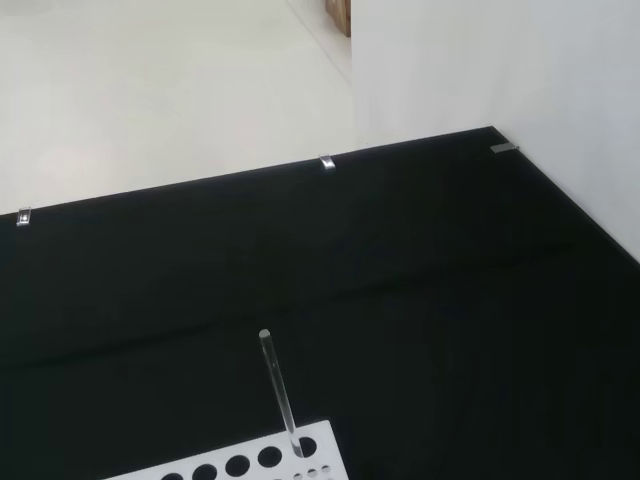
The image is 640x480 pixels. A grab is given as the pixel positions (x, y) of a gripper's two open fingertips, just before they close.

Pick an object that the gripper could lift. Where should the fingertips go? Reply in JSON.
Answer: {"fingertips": [[256, 351], [285, 362]]}

